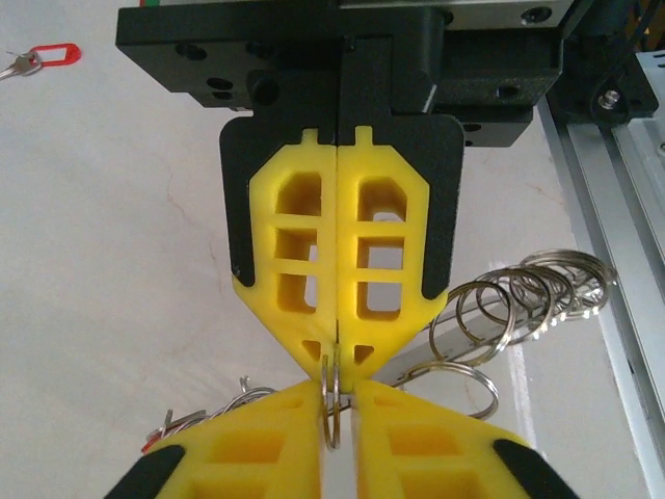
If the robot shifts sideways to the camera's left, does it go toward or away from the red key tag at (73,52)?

toward

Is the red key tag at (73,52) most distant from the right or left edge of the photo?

right

